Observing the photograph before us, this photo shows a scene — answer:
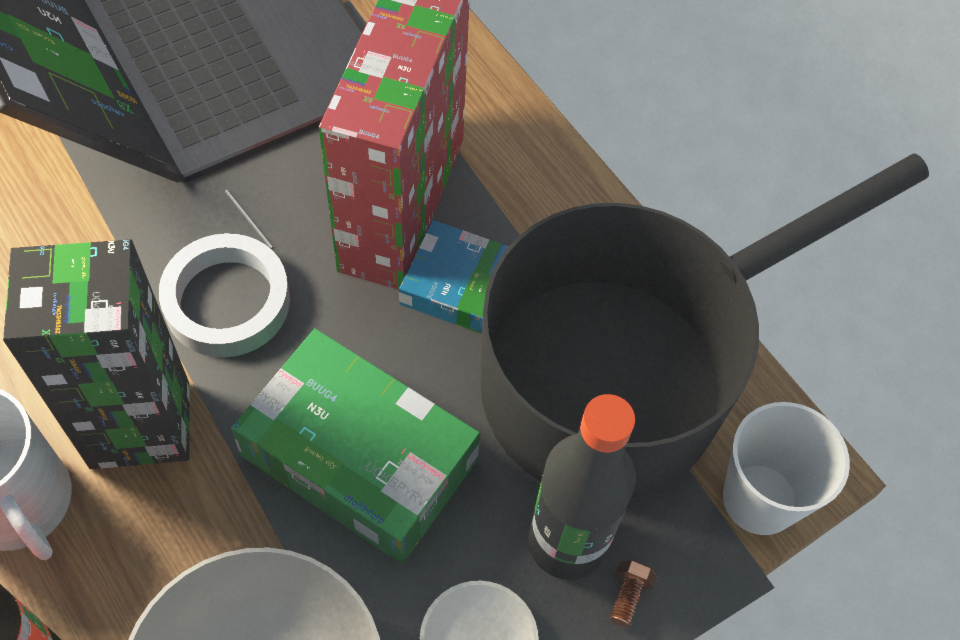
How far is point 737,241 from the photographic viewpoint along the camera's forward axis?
81.89 inches

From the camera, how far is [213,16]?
1122 millimetres

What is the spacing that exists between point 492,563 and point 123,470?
0.29m

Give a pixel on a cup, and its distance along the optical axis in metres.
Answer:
(783, 467), 0.932 metres

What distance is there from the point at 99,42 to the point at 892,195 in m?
0.69

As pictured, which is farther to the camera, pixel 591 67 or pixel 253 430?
pixel 591 67

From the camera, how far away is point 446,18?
0.89m

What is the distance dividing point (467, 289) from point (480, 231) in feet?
0.26

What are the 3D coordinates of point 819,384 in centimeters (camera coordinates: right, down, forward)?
(55.0, 10.4, 195.6)

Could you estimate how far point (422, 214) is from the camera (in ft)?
3.24

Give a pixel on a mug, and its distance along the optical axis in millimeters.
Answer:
[28, 482], 829 millimeters

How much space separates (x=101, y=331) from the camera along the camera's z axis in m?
0.74

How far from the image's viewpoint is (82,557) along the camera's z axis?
0.89m

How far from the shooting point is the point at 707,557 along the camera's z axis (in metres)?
0.91

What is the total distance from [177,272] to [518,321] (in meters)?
0.28

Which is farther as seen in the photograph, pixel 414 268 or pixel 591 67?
pixel 591 67

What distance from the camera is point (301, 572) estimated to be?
84.6cm

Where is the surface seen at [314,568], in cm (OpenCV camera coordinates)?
(-11.5, 17.2, 83.6)

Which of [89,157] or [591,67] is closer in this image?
[89,157]
